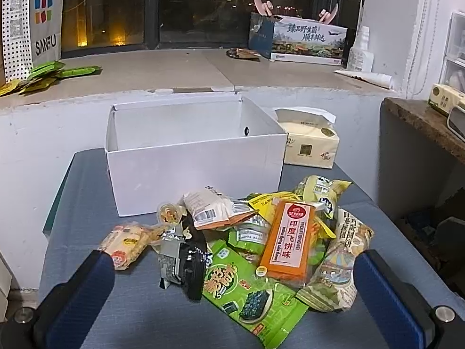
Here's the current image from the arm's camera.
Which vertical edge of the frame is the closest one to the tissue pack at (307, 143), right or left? right
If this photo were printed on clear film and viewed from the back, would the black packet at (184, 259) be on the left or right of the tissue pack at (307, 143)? right
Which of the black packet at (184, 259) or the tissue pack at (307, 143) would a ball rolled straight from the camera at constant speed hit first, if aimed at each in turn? the black packet
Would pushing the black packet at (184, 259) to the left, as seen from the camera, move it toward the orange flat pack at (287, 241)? no
